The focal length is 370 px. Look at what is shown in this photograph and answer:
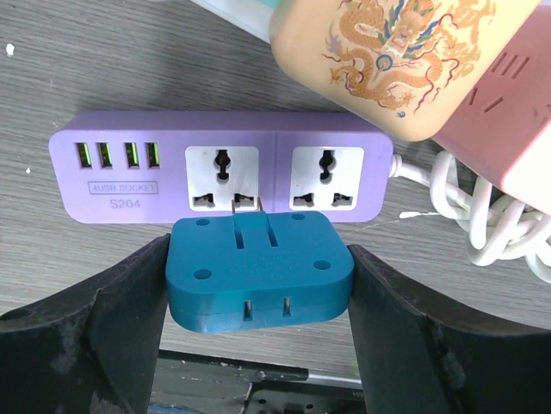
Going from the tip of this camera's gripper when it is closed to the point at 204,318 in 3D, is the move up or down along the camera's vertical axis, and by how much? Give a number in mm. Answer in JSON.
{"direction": "down", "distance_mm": 18}

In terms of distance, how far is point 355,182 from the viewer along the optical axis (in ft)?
0.603

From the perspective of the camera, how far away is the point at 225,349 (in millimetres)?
280

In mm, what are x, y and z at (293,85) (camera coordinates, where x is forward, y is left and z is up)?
(189, -9, 61)

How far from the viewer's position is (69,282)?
0.239 m

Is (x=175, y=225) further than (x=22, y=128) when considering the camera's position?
No

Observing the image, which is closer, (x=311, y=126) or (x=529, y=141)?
(x=529, y=141)

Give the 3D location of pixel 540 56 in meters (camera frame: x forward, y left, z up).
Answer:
(0.124, -0.088, 0.050)

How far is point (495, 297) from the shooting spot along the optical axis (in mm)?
272

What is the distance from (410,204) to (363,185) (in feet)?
0.193

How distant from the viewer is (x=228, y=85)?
18.6 centimetres

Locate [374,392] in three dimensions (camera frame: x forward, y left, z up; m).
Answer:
(0.109, -0.029, -0.054)

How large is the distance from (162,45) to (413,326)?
16.2cm

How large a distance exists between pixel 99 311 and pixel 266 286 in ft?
0.162

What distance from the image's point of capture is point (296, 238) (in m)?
0.140

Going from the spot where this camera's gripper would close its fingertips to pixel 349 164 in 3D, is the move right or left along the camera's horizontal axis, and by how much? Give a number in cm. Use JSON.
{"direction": "right", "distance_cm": 4.2}

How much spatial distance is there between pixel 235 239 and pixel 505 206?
0.556 ft

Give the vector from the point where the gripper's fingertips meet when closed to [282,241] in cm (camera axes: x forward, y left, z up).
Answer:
(-1.2, -0.9, 0.5)

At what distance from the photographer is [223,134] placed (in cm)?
16.7

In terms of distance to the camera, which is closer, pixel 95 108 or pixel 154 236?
pixel 95 108

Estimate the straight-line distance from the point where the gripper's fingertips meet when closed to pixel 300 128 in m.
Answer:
0.061

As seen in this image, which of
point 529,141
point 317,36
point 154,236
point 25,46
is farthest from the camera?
point 154,236

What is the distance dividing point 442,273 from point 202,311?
0.198m

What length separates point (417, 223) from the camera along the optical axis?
0.773 ft

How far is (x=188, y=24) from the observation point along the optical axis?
17.1 centimetres

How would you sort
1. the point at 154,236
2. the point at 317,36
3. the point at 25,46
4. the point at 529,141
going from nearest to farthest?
the point at 317,36
the point at 529,141
the point at 25,46
the point at 154,236

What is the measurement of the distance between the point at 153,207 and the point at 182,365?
0.159m
